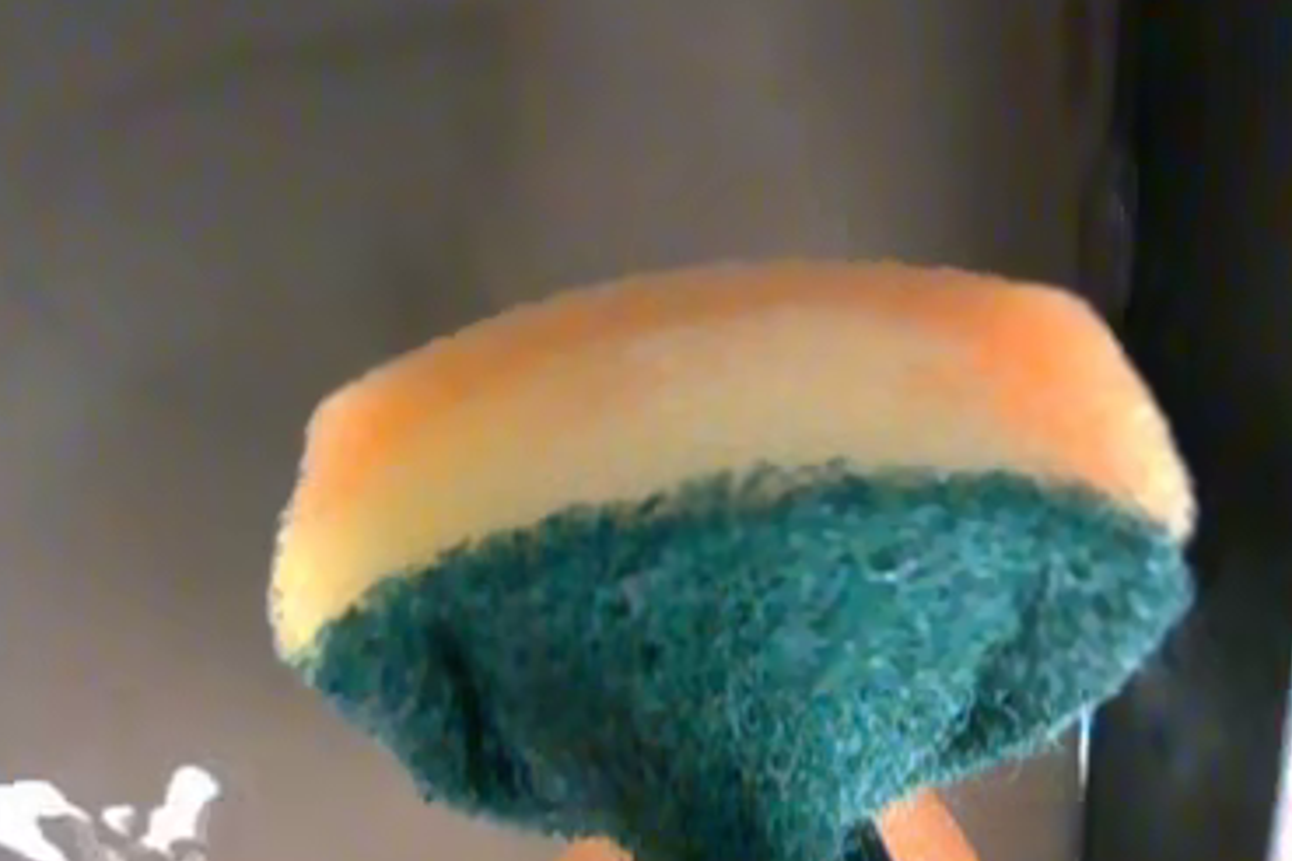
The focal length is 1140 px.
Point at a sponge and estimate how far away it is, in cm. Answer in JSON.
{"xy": [726, 561], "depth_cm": 6.5}
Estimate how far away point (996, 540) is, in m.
0.068
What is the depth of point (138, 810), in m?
0.149
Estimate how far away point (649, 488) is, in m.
0.064
